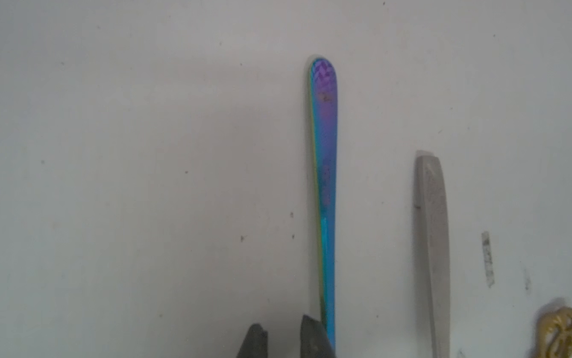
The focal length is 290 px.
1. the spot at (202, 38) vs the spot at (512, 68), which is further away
the spot at (512, 68)
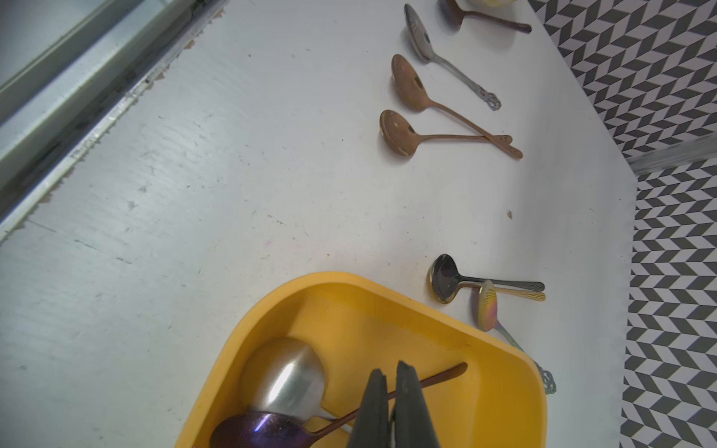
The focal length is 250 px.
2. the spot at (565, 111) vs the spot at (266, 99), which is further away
the spot at (565, 111)
